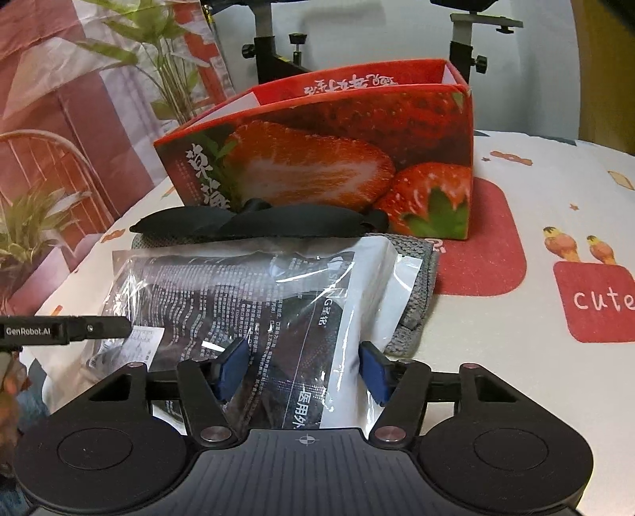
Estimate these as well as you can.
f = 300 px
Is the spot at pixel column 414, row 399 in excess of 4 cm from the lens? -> yes
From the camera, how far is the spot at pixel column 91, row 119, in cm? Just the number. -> 39.8
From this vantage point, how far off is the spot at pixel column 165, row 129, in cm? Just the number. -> 56.9
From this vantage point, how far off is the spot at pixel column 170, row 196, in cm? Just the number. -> 49.4
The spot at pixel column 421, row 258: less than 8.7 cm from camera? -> no
